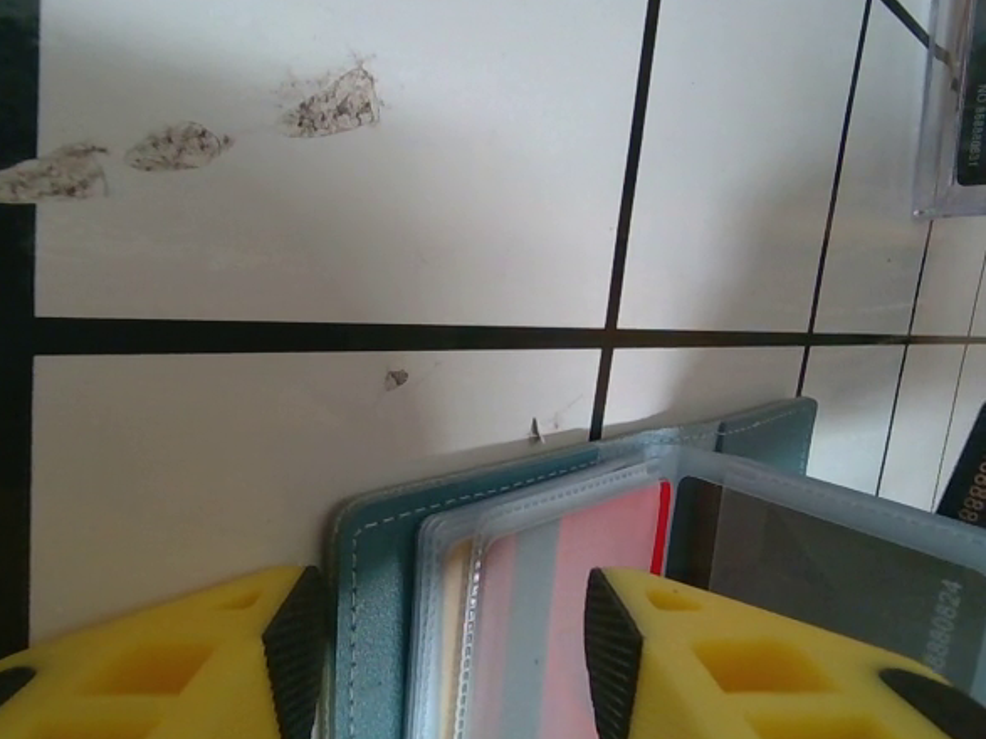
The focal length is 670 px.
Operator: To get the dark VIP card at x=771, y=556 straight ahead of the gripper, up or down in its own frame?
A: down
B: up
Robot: A
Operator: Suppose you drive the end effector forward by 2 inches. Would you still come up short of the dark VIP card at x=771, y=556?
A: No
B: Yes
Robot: A
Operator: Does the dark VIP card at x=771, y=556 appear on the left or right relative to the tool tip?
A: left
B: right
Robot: B
